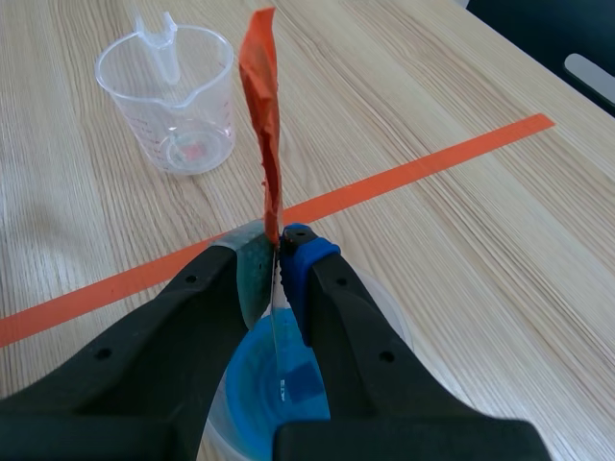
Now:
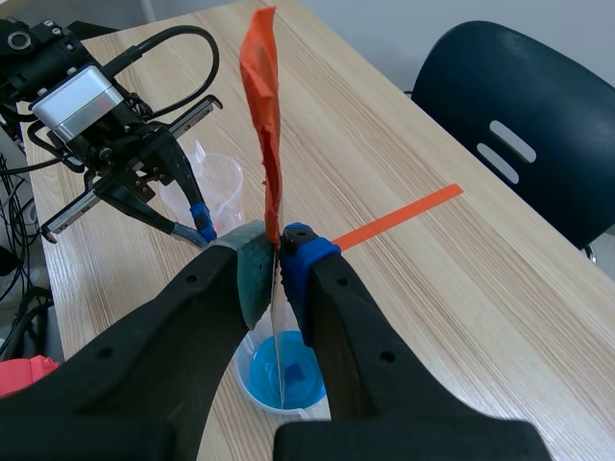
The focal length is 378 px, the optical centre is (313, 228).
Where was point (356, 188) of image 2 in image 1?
[401, 112]
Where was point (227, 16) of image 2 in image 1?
out of view
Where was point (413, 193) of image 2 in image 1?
[483, 122]
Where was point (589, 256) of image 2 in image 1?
out of view
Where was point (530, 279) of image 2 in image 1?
out of view
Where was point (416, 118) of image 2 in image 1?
[479, 34]
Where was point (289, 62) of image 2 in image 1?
out of view
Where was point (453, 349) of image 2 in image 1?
[565, 351]
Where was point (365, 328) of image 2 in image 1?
on the gripper
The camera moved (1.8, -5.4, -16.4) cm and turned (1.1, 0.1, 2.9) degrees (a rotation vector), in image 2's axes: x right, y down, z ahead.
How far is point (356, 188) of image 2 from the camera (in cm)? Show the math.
Match in image 1: (401, 112)
Lens distortion: small
With the camera's turn undone = (401, 112) rotated by (-1.1, -0.1, -2.9) degrees = (394, 116)
Shift in y = 116 − 188 = -72 px
Pixels from centre = 116 − 228 = -112 px
Depth = (focal length × move down − pixels from centre × move ahead) ÷ shift = (378 × (-5.4) − (-112) × (-16.4)) ÷ (-72) = (-2041.2 − 1836.8) ÷ (-72) = -3878 ÷ (-72) = 53.9 cm
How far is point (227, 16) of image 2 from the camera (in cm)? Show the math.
Match in image 1: out of view, so can't triangulate
Depth ≈ 79.7 cm
